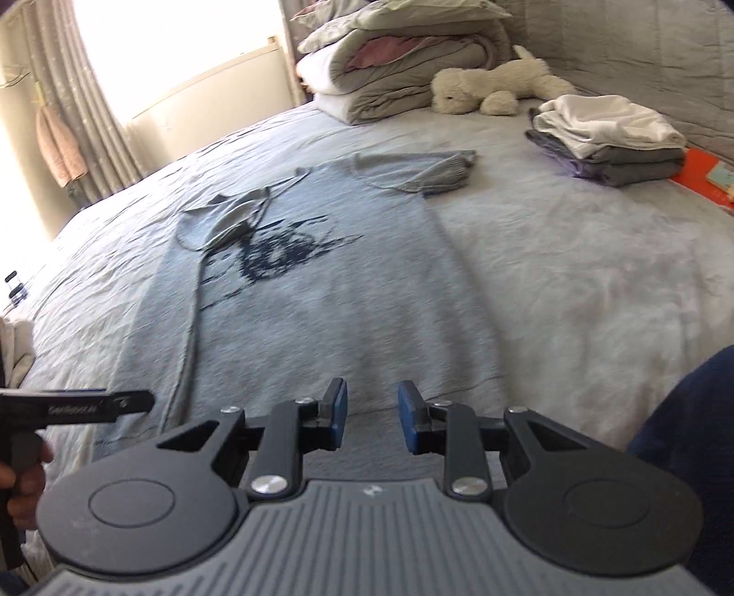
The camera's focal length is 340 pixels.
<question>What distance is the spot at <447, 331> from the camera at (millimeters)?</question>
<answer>222</answer>
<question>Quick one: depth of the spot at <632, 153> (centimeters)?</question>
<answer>27.8</answer>
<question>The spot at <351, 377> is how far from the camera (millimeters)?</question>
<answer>209</answer>
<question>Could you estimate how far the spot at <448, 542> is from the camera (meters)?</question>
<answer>0.041</answer>
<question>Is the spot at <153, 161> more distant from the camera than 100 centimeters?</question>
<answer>Yes.</answer>
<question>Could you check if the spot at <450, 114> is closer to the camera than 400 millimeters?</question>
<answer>No.</answer>
